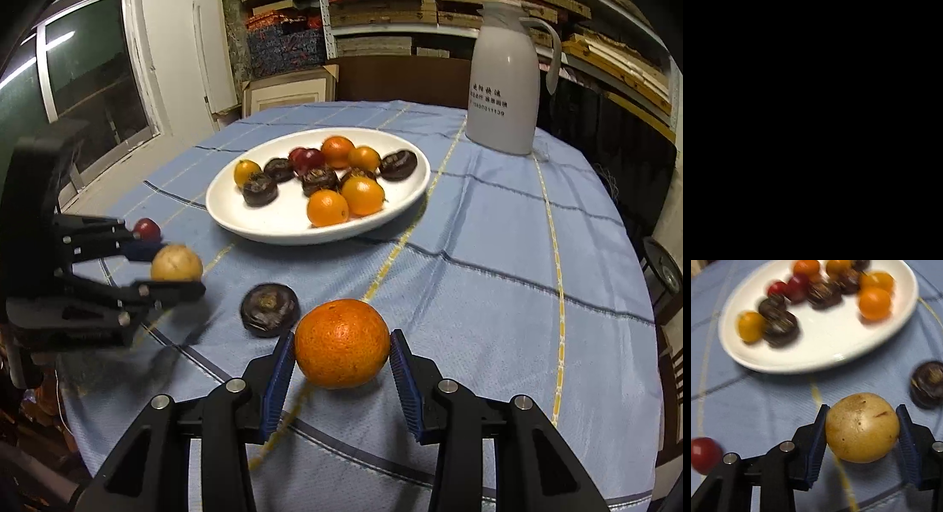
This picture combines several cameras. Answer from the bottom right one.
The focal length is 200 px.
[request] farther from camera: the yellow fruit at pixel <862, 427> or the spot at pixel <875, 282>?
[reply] The spot at pixel <875, 282>
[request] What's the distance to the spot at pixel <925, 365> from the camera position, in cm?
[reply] 14 cm
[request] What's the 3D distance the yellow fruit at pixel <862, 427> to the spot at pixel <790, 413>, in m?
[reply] 0.10 m
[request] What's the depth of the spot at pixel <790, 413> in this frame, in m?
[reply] 0.18 m
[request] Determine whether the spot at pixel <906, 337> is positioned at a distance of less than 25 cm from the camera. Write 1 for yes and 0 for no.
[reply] 1
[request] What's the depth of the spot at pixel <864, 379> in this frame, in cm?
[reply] 18 cm
